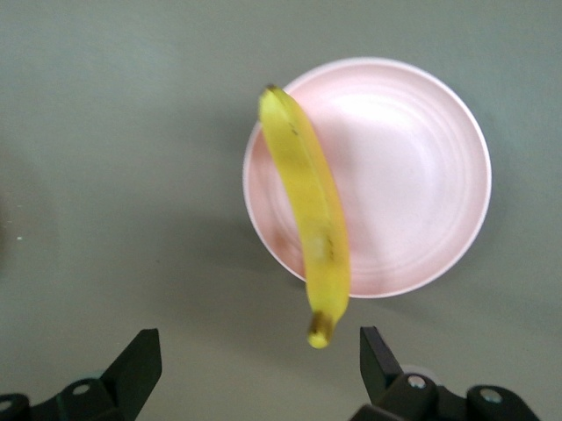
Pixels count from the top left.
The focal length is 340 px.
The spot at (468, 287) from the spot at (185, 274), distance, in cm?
28.6 cm
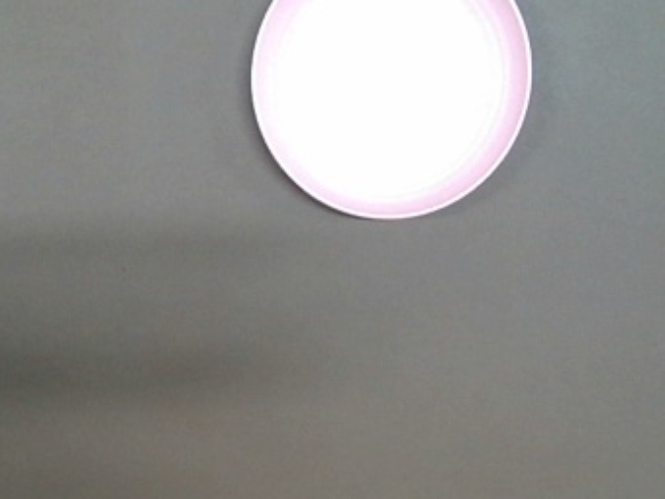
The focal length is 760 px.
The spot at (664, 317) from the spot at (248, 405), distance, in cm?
33.3 cm
